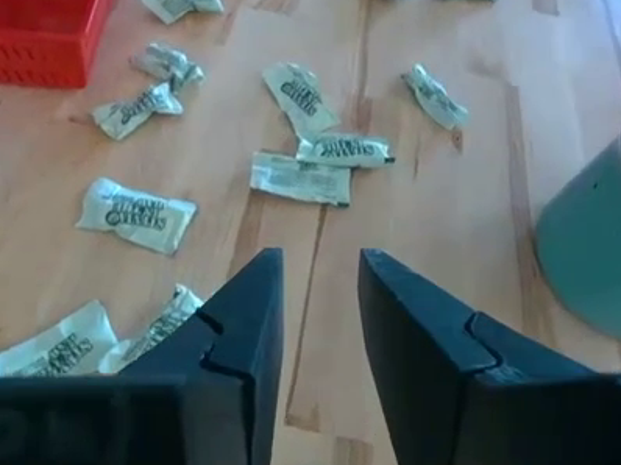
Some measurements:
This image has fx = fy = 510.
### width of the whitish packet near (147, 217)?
Approx. 2.9 cm.

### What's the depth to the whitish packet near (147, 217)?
Approx. 28.1 cm.

